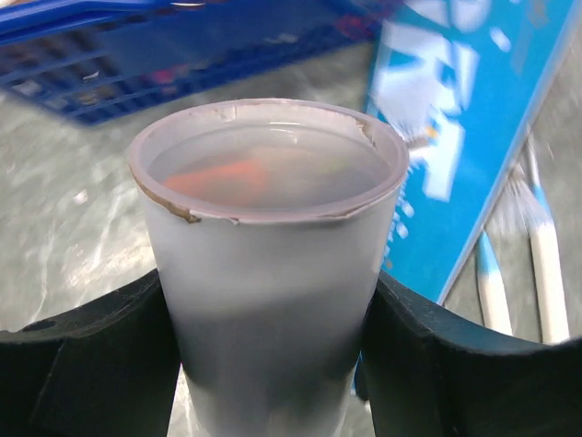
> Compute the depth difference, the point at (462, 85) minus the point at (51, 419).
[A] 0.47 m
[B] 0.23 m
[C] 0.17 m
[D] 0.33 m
[D]
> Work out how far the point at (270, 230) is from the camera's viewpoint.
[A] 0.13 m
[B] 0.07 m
[B]
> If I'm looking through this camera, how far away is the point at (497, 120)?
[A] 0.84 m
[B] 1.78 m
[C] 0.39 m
[C]
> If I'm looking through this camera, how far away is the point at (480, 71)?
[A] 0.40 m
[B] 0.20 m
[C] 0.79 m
[A]
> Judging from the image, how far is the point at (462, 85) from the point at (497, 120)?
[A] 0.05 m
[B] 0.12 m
[A]
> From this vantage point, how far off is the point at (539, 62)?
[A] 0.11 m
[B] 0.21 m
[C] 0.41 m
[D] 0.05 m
[C]
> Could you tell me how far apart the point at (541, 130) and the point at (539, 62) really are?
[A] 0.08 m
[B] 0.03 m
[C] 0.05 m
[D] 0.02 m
[A]
